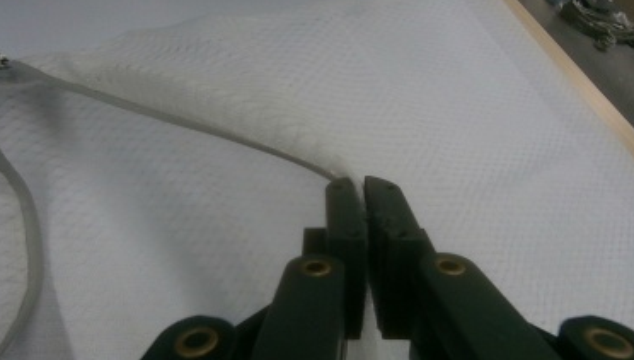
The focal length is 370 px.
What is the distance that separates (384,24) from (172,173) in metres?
0.21

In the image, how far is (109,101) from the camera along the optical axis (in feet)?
0.69

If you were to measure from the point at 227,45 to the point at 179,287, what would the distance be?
0.537ft

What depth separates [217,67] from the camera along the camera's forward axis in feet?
0.81

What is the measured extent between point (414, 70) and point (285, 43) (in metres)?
0.10

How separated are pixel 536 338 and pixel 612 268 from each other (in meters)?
0.28

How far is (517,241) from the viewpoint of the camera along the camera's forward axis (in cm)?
24.9

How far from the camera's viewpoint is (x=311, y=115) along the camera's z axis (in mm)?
248

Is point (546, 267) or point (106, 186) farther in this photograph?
point (546, 267)

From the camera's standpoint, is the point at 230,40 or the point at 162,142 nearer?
the point at 162,142

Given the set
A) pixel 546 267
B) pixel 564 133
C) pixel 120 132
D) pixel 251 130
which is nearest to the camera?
pixel 251 130

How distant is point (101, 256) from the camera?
0.18m

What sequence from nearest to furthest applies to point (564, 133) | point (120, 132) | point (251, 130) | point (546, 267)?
1. point (251, 130)
2. point (120, 132)
3. point (546, 267)
4. point (564, 133)

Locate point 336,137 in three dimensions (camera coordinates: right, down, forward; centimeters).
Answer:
(1.3, -2.8, 24.7)

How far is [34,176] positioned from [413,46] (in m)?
0.27

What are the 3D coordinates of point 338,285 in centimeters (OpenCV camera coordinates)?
(0.4, 1.8, 6.5)

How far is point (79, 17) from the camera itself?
0.24 metres

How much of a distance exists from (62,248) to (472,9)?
1.239ft

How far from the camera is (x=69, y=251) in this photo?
0.581 feet

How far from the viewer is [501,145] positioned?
0.931ft

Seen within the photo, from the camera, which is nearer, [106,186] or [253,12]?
[106,186]

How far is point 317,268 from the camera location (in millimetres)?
72

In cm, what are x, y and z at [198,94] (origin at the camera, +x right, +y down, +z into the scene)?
(-5.6, -4.0, 17.6)
